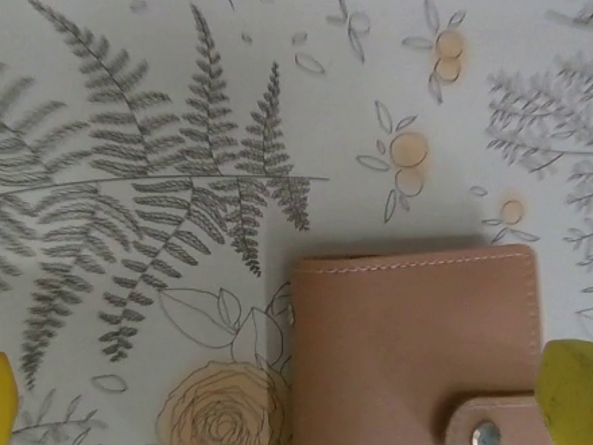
<question>Relative to my gripper, is the card holder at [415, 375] on the left or the right?</question>
<answer>right</answer>
<question>Give the distance from the end effector fingertips to the snap strap. Give it in centimeters.</question>
<answer>8.7</answer>
<question>Is the card holder higher or lower than the gripper's aim point in the wrist camera, and by what distance (centimeters)?</question>
<answer>down by 4.0</answer>
<question>How far ahead of the fingertips is the card holder, measured along the gripper's pointing direction (centimeters)?</question>
<answer>3.7</answer>
